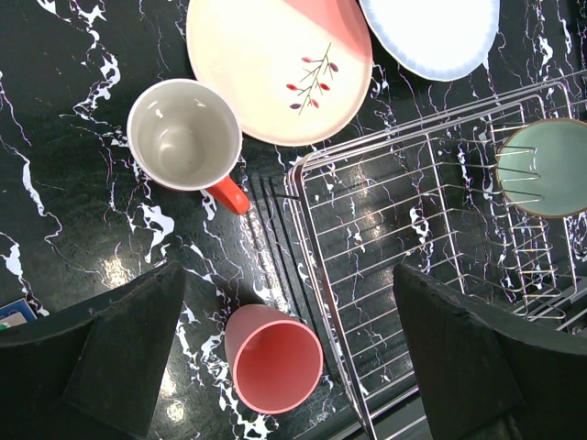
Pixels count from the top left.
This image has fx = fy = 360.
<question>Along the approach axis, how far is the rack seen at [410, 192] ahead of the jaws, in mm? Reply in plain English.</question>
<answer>The along-axis distance from the fingertips to the rack seen at [410, 192] works out to 246 millimetres.</answer>
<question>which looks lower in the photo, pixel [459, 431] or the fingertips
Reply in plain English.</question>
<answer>In the photo, pixel [459, 431] appears lower than the fingertips.</answer>
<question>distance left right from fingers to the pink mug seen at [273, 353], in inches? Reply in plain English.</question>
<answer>The lateral move that lines the hand up with the pink mug seen at [273, 353] is 0.8 inches left.</answer>
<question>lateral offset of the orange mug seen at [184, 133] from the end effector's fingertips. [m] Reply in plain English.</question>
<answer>The TCP must translate sideways to align with the orange mug seen at [184, 133], by 0.107 metres left.</answer>
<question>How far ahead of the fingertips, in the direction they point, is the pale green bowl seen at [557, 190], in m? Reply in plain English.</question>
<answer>Along where the gripper points, the separation between its tips and the pale green bowl seen at [557, 190] is 0.237 metres.</answer>
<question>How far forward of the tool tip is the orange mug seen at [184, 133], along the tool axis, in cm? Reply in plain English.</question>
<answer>The fingertips would come level with the orange mug seen at [184, 133] after a forward move of 21.1 centimetres.</answer>
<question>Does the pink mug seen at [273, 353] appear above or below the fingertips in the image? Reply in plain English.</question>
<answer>In the image, the pink mug seen at [273, 353] is below the fingertips.</answer>
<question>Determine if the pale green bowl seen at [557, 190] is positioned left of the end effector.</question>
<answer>no</answer>
